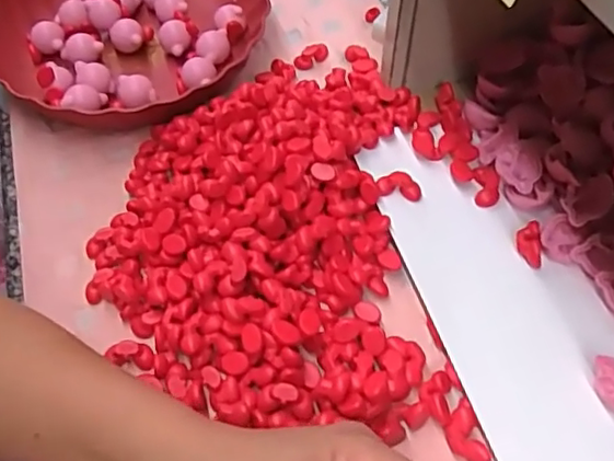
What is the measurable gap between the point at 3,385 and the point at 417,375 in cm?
23.4

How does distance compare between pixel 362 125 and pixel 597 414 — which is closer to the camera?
pixel 597 414

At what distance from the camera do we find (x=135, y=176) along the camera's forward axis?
463mm

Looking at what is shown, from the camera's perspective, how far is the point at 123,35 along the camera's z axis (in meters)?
0.531

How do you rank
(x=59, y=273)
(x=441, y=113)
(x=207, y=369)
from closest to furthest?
(x=207, y=369)
(x=59, y=273)
(x=441, y=113)

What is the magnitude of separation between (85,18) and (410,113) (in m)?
0.310

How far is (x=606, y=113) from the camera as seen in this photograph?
0.435m

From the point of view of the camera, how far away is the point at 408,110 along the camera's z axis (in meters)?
0.478

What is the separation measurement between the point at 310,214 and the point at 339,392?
0.385ft

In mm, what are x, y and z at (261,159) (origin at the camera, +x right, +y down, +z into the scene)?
(-32, -49, 426)

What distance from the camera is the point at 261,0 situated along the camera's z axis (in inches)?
21.22

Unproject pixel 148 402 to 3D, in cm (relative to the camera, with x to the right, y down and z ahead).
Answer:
(-8.3, 8.9, 33.2)

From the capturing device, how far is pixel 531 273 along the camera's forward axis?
16.72 inches

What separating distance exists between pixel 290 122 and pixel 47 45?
0.851 feet

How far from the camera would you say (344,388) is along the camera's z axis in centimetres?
37.1

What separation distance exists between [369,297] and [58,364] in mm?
194

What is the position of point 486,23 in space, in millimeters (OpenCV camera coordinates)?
(127, -148, 450)

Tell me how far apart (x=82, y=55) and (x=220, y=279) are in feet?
0.864

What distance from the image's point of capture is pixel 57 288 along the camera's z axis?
1.406 ft

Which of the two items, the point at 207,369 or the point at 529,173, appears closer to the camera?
the point at 207,369

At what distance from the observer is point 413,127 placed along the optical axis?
47.5cm

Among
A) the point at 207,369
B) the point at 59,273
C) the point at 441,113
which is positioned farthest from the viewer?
the point at 441,113
